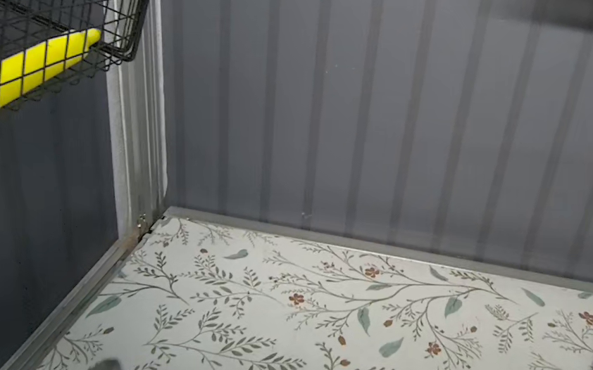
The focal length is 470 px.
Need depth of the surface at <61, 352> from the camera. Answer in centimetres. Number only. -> 45.1
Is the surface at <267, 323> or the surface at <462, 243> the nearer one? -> surface at <267, 323>
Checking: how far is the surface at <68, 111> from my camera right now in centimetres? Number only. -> 50.1
